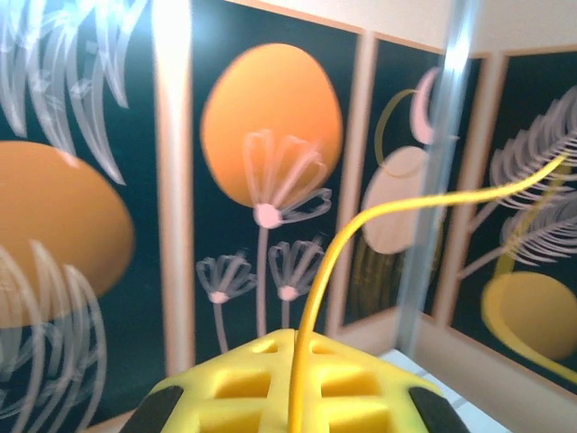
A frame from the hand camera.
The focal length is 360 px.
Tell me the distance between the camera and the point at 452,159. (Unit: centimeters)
80.8 cm
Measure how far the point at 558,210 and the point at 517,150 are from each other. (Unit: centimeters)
13.6 cm
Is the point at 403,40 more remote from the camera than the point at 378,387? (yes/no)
yes
